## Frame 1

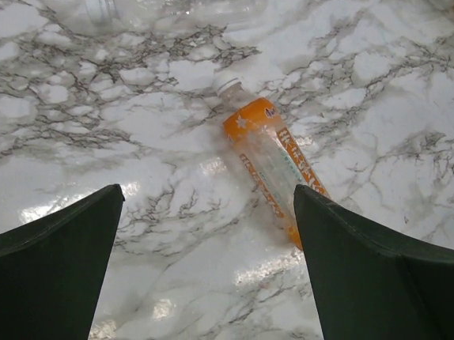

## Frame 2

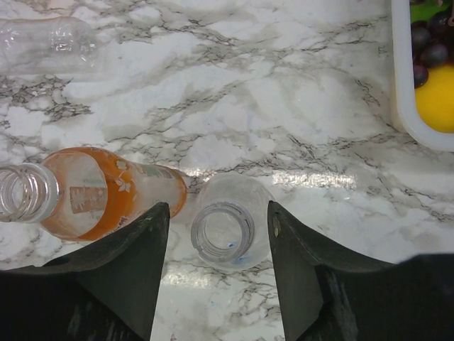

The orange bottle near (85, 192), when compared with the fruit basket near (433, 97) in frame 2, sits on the left.
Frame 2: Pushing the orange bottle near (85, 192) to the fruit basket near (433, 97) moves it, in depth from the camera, farther
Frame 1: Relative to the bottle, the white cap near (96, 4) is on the left in the image.
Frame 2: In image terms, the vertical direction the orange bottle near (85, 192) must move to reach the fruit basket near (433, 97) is up.
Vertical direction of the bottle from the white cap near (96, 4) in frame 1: down
